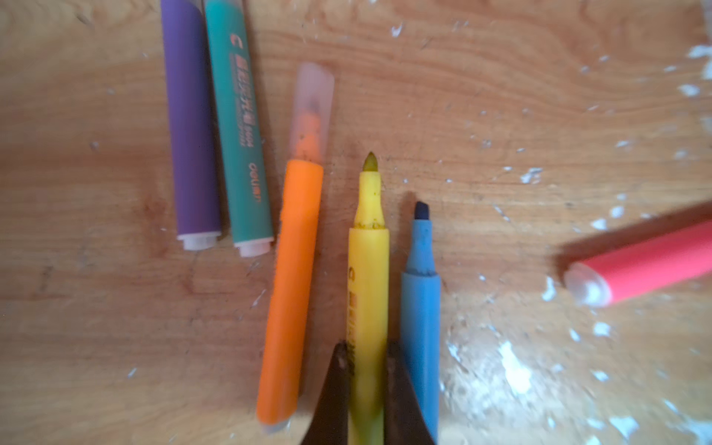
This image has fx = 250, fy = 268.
Prompt: How much distance lies between the spot at (78, 163) and the spot at (406, 20), point to point in mm? A rough figure will do.
Response: 164mm

Prompt: Find the depth of the spot at (323, 164). (Unit: mm) A rough figure will do.
Response: 106mm

Prompt: Which has more distance from the camera: the yellow pen at (368, 269) or the tabletop at (96, 154)?
Response: the tabletop

Prompt: Please report the distance between the lens and the spot at (551, 75). (Unit: mm) A rough figure will do.
Response: 105mm

Prompt: What's the depth of the spot at (315, 145) in this frame in mm? A rough figure will do.
Response: 99mm

